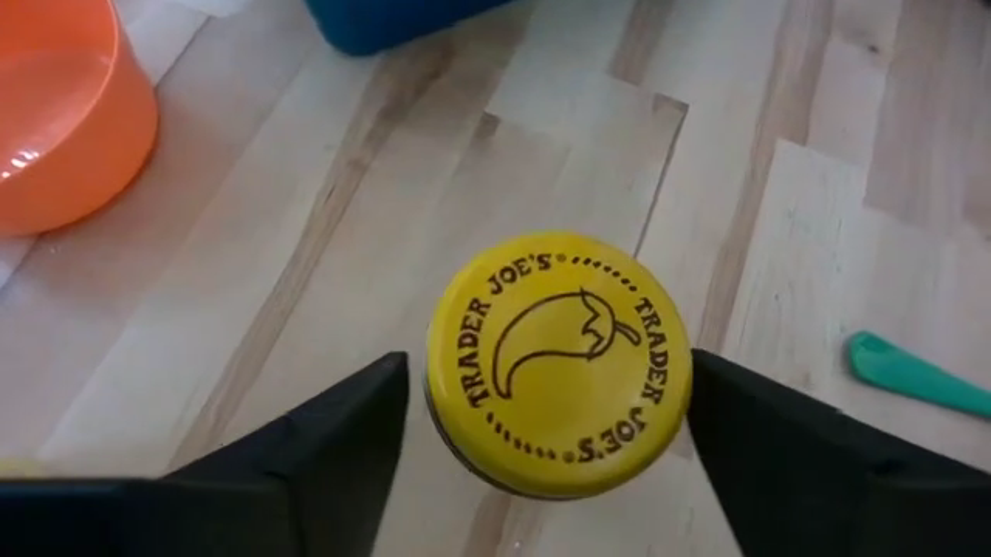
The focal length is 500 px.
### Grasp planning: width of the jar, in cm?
4.7 cm

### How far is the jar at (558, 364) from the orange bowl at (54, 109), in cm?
It's about 25.9 cm.

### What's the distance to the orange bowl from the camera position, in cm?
It's 21.7 cm away.

